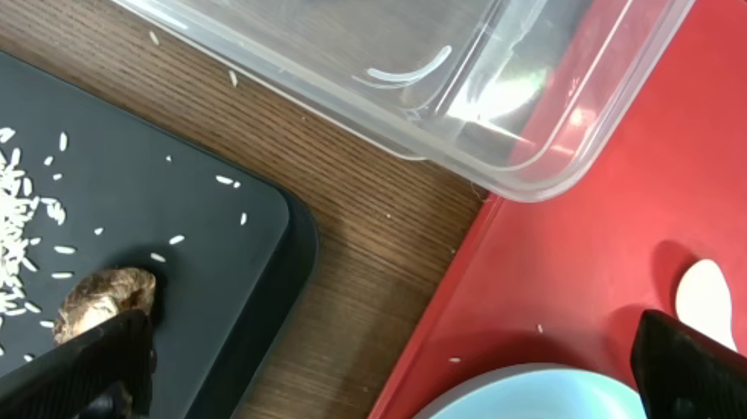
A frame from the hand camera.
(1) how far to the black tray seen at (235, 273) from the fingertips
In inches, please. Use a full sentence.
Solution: The black tray seen at (235, 273) lies roughly 5.6in from the fingertips.
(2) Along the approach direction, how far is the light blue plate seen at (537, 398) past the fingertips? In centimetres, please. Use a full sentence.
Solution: Looking down the gripper's axis, the fingertips are behind the light blue plate seen at (537, 398) by 10.8cm.
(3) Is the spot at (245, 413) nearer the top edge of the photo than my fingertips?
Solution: No.
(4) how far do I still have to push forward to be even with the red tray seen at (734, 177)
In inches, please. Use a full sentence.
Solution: Moving straight along its axis, the tool tip reaches the level of the red tray seen at (734, 177) after 6.7in.
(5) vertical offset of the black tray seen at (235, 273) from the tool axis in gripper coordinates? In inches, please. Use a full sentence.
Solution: The TCP, moving up or down in the end effector's frame to center on the black tray seen at (235, 273), needs to go 2.7in down.
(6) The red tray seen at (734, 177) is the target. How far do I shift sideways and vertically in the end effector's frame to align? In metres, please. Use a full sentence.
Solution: To line the gripper up with the red tray seen at (734, 177) in its own frame, it should move 0.186m to the right and 0.055m down.
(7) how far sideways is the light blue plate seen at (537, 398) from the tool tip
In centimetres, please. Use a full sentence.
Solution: The left/right displacement of the light blue plate seen at (537, 398) relative to the tool tip is 7.5cm to the right.
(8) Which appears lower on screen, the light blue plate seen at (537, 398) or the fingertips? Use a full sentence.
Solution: In the 2D image, the light blue plate seen at (537, 398) appears lower than the fingertips.
